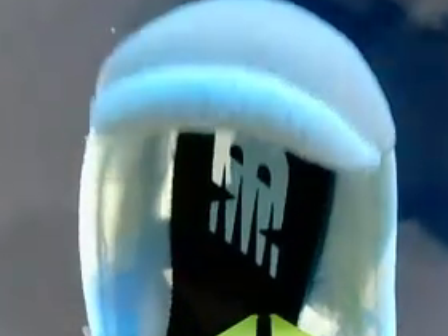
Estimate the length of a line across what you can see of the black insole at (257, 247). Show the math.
Real size ~ 5.5 cm
Edges: (172, 242), (319, 251)
Apparent size = sqrt((319 - 172)**2 + (251 - 242)**2) = 147 px
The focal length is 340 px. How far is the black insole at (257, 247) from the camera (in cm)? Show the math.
Distance = focal length * real size / apparent size = 340 * 5.5 / 147 = 12.7 cm
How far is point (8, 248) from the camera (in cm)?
16.9
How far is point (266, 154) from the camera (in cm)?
11.1
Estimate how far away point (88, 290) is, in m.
0.085
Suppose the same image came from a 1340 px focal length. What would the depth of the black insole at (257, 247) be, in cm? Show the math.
Distance = focal length * real size / apparent size = 1340 * 5.5 / 147 = 50.1 cm
